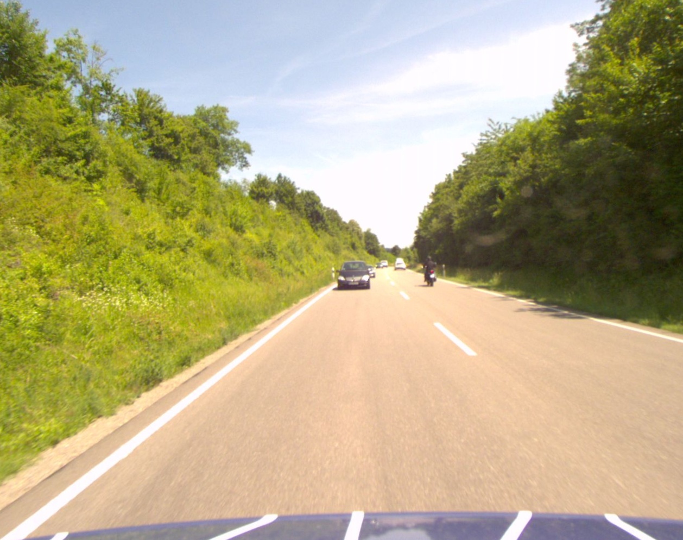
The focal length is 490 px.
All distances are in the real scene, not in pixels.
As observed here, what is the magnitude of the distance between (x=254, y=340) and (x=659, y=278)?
1460 centimetres

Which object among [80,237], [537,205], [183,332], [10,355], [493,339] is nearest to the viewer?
[10,355]

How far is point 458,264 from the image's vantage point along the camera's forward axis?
62.7 metres

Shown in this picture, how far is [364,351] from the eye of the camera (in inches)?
361

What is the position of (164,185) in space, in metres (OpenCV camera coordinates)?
(-13.27, -6.41, 37.97)

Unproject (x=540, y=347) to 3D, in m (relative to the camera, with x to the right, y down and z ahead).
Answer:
(3.80, 1.46, 9.23)

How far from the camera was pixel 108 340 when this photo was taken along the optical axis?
1206 centimetres

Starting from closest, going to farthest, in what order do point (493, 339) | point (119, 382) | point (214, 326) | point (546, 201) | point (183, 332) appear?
point (119, 382) < point (493, 339) < point (183, 332) < point (214, 326) < point (546, 201)

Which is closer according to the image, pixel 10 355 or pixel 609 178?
pixel 10 355

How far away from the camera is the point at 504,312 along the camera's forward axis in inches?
598

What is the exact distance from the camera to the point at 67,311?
446 inches

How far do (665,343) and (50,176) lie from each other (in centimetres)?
2564

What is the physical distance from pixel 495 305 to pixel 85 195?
18.2 m

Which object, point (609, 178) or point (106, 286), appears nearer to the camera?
point (106, 286)

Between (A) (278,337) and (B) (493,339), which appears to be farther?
(A) (278,337)

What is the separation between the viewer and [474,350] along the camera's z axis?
9.15 m

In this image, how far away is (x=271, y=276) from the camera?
36371mm

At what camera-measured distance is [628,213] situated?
1843cm

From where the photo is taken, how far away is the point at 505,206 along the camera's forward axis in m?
33.5

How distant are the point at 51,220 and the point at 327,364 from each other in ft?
44.2

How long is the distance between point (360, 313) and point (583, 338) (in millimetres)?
7363

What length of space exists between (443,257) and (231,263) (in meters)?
50.2

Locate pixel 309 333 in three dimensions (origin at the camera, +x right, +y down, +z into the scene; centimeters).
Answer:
(-73, 150, 1173)
